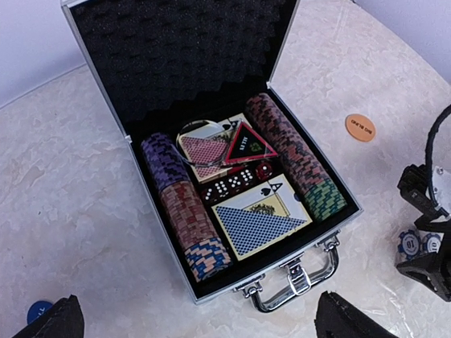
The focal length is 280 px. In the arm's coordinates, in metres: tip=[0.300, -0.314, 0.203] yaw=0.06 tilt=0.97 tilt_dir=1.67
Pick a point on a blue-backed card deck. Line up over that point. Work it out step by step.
Blue-backed card deck: at (264, 214)
Where the gripper would land: (207, 319)
Error right in the picture ≈ 0.062 m
Error up in the picture ≈ 0.102 m
Picture right, in the arm's axes = (cos(yaw), sin(yaw)) = (cos(0.06), sin(0.06)) = (0.998, 0.060)
Picture up, in the arm's axes = (-sin(yaw), cos(yaw)) = (-0.060, 0.998)
Move = error right * picture right + error up * picture up = 0.062 * (0.998, 0.060) + 0.102 * (-0.060, 0.998) = (0.056, 0.106) m
Target = tip + move = (0.300, -0.314) + (0.056, 0.106) = (0.356, -0.208) m
Distance to move = sqrt(0.056^2 + 0.106^2) = 0.120 m
Lined up already (within 0.02 m)? 0.120 >= 0.02, so no
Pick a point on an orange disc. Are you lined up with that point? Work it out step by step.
Orange disc: at (360, 127)
Where the gripper would land: (207, 319)
Error right in the picture ≈ 0.230 m
Error up in the picture ≈ 0.231 m
Picture right, in the arm's axes = (cos(yaw), sin(yaw)) = (cos(0.06), sin(0.06)) = (0.998, 0.060)
Picture up, in the arm's axes = (-sin(yaw), cos(yaw)) = (-0.060, 0.998)
Move = error right * picture right + error up * picture up = 0.230 * (0.998, 0.060) + 0.231 * (-0.060, 0.998) = (0.216, 0.244) m
Target = tip + move = (0.300, -0.314) + (0.216, 0.244) = (0.516, -0.070) m
Distance to move = sqrt(0.216^2 + 0.244^2) = 0.326 m
Lined up (within 0.02 m)? 0.326 >= 0.02, so no
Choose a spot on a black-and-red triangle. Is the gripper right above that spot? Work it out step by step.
Black-and-red triangle: at (248, 146)
Where the gripper would land: (207, 319)
Error right in the picture ≈ 0.052 m
Error up in the picture ≈ 0.181 m
Picture right, in the arm's axes = (cos(yaw), sin(yaw)) = (cos(0.06), sin(0.06)) = (0.998, 0.060)
Picture up, in the arm's axes = (-sin(yaw), cos(yaw)) = (-0.060, 0.998)
Move = error right * picture right + error up * picture up = 0.052 * (0.998, 0.060) + 0.181 * (-0.060, 0.998) = (0.041, 0.184) m
Target = tip + move = (0.300, -0.314) + (0.041, 0.184) = (0.341, -0.130) m
Distance to move = sqrt(0.041^2 + 0.184^2) = 0.189 m
Lined up (within 0.02 m)? 0.189 >= 0.02, so no
